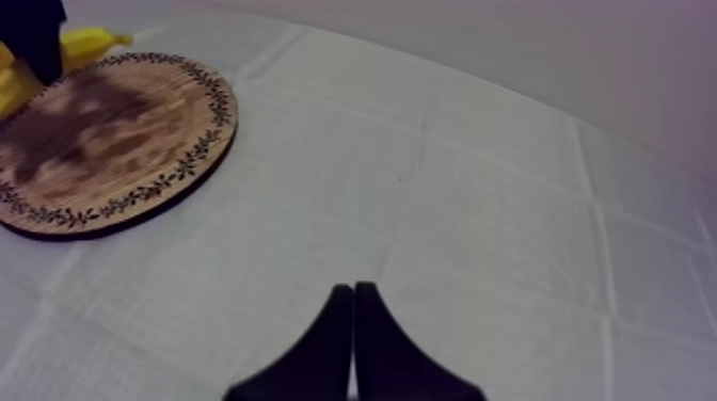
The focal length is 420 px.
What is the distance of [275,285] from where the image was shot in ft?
0.960

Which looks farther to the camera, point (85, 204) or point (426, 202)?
point (426, 202)

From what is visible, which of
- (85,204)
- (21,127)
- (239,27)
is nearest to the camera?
(85,204)

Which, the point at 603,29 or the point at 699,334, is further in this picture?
the point at 603,29

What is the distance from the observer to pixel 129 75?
0.427 m

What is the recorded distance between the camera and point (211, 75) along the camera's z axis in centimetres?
44.5

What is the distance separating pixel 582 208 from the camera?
440 millimetres

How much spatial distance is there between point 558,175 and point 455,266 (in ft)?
0.732

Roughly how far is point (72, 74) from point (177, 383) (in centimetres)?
41.7

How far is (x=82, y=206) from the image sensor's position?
287 mm

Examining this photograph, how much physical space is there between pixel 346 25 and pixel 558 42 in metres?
0.326

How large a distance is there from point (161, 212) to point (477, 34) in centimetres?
49.1

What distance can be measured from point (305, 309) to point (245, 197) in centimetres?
11.7

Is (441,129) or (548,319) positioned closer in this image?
(548,319)

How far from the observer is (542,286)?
349 millimetres

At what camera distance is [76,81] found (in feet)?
1.316

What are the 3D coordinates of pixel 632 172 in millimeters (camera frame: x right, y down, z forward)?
(388, -44, 526)

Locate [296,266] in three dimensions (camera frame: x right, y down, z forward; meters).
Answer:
(-0.056, 0.048, 0.309)

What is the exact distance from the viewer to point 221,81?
439 mm

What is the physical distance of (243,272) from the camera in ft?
0.962

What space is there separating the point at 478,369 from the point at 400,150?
0.241m

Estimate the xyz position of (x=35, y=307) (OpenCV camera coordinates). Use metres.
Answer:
(-0.243, 0.077, 0.222)

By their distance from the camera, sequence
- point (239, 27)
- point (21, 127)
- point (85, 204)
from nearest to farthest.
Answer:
point (85, 204), point (21, 127), point (239, 27)
